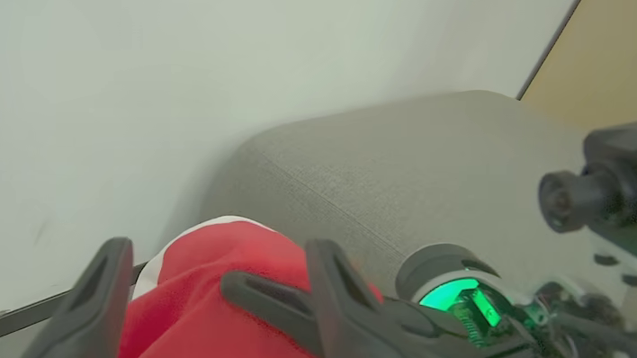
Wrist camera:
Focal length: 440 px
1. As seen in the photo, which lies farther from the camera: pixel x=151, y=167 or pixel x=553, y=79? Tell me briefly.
I think pixel x=553, y=79.
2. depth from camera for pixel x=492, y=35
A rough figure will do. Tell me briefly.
About 58 in.
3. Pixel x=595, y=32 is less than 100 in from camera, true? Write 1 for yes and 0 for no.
1
